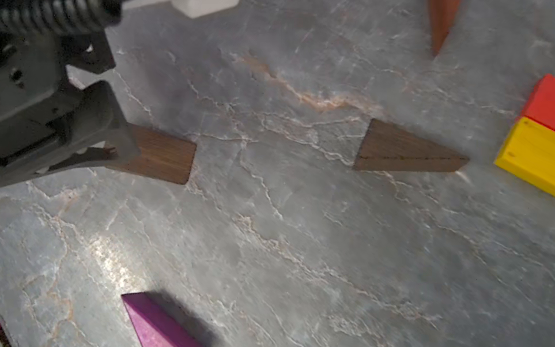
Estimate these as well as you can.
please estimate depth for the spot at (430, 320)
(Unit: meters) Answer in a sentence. The depth of the spot at (430, 320) is 0.235 meters.
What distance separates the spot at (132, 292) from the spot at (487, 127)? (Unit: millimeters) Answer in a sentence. The distance separating the spot at (132, 292) and the spot at (487, 127) is roughly 254 millimeters.
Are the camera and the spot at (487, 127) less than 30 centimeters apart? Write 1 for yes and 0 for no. 1
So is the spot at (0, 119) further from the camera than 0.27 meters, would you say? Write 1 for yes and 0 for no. 0
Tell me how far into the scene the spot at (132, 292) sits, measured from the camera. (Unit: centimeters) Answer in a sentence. The estimated depth of the spot at (132, 292) from the camera is 25.4 centimeters.
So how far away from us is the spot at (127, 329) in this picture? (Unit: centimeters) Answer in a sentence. In camera coordinates, the spot at (127, 329) has a depth of 24.9 centimeters.
